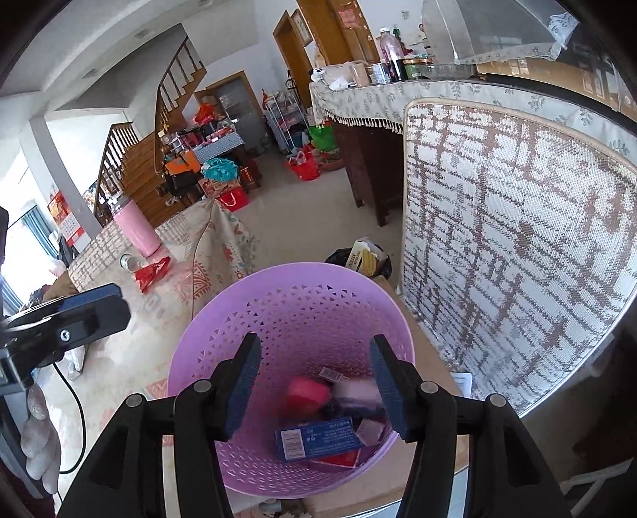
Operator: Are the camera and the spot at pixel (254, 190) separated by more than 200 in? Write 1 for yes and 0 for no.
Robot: 0
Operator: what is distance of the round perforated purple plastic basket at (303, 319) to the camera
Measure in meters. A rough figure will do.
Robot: I'd estimate 0.29 m.
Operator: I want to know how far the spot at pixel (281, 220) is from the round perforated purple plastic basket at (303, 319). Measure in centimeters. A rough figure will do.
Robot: approx 187 cm
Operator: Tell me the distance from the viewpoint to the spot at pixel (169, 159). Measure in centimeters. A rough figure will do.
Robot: Roughly 223 cm.
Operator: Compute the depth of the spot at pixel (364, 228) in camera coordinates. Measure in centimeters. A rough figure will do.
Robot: Depth: 159 cm.
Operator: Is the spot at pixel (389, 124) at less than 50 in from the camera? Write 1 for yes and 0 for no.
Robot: 1
